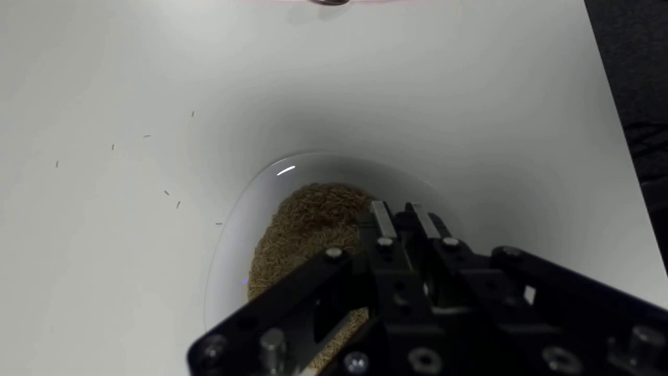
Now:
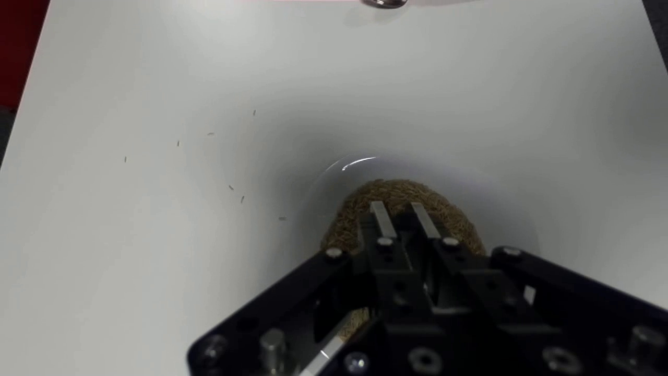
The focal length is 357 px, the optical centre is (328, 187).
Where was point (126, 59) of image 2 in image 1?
[60, 57]
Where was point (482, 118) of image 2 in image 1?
[421, 119]
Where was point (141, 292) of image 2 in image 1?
[71, 302]
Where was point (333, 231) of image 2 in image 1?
[268, 236]
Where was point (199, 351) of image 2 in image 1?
on the gripper
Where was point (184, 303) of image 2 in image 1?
[115, 313]
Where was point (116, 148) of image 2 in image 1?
[47, 152]
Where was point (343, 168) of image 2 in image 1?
[278, 172]
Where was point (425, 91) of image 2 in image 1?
[365, 91]
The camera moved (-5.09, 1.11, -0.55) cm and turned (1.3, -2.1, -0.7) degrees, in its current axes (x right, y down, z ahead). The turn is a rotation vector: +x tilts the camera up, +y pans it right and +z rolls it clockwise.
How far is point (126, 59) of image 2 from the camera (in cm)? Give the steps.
Same point in image 1: (60, 57)
Lens distortion: small
With the camera's turn undone = (60, 57) rotated by (-1.3, 2.1, 0.7) degrees = (83, 66)
Parallax in x = 83 − 126 = -43 px
Pixels from centre = 83 − 328 = -245 px
Depth = (focal length × move right − pixels from centre × move ahead) / parallax = (357 × (-5.09) − (-245) × (-0.55)) / (-43) = (-1817.13 − 134.75) / (-43) = -1951.88 / (-43) = 45.4 cm
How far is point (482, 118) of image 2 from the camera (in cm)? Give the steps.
Same point in image 1: (421, 119)
Lens distortion: small
With the camera's turn undone = (421, 119) rotated by (-1.3, 2.1, 0.7) degrees = (435, 128)
Parallax in x = 435 − 482 = -47 px
Pixels from centre = 435 − 328 = 107 px
Depth = (focal length × move right − pixels from centre × move ahead) / parallax = (357 × (-5.09) − 107 × (-0.55)) / (-47) = (-1817.13 − (-58.85)) / (-47) = -1758.28 / (-47) = 37.4 cm
